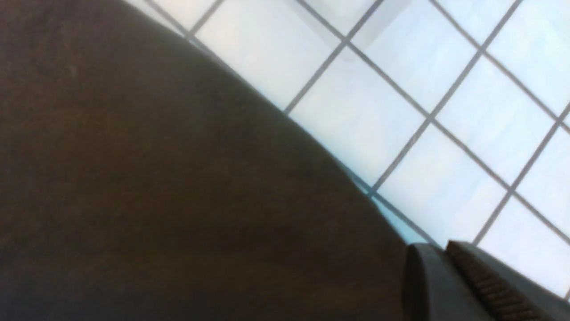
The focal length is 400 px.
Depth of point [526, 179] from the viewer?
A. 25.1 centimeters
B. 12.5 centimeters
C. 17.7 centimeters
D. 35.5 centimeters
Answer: C
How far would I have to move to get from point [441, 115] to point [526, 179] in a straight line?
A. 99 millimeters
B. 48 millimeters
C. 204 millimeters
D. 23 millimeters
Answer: B
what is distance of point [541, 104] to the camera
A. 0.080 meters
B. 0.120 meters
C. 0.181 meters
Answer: C
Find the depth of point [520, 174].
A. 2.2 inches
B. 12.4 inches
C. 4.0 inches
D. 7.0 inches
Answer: D
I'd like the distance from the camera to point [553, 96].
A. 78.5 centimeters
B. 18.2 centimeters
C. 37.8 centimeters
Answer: B
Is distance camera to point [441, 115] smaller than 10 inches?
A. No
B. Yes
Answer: B
